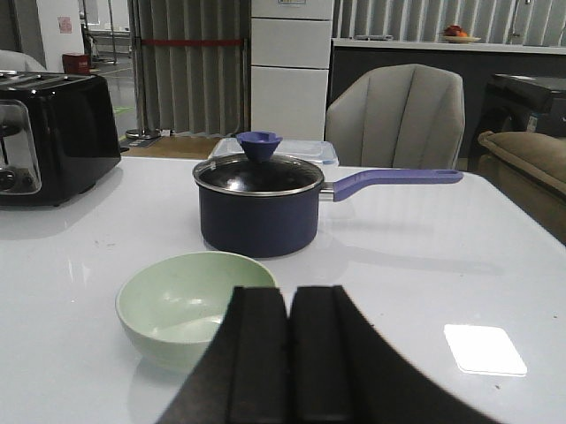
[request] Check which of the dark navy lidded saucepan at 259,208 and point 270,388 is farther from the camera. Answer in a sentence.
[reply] Between the dark navy lidded saucepan at 259,208 and point 270,388, the more distant from the lens is the dark navy lidded saucepan at 259,208.
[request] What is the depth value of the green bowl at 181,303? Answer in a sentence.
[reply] The green bowl at 181,303 sits 0.45 m from the camera.
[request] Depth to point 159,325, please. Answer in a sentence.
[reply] Point 159,325 is at a depth of 0.42 m.
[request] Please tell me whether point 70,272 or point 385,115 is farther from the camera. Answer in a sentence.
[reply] For point 70,272 versus point 385,115, the deeper object is point 385,115.
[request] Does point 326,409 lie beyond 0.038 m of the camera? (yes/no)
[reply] Yes.
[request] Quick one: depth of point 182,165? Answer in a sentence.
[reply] The range from the camera to point 182,165 is 0.89 m.
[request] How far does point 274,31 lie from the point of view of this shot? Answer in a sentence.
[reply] Point 274,31 appears at a camera distance of 3.24 m.
